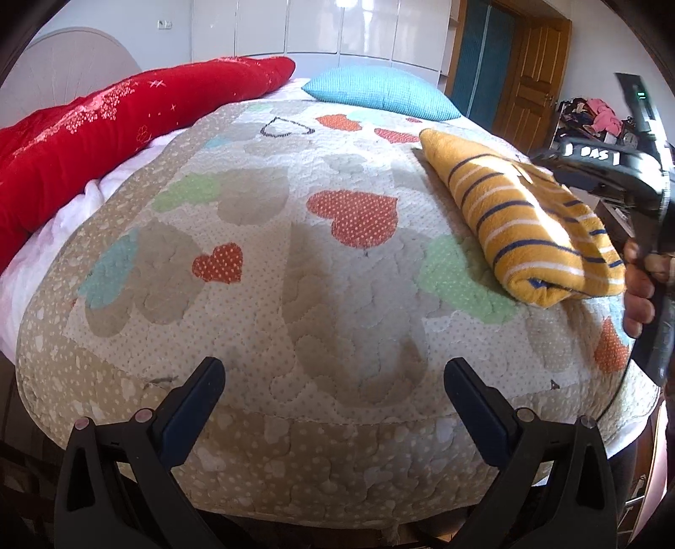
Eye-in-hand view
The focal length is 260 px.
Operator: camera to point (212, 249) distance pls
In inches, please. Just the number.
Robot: 7.2
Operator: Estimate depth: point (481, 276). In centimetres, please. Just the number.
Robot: 18.5
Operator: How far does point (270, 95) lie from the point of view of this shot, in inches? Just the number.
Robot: 31.8
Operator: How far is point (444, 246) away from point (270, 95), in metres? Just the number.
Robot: 0.994
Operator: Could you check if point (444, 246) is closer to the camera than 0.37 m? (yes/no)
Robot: Yes
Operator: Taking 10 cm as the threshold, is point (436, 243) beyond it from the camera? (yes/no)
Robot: Yes
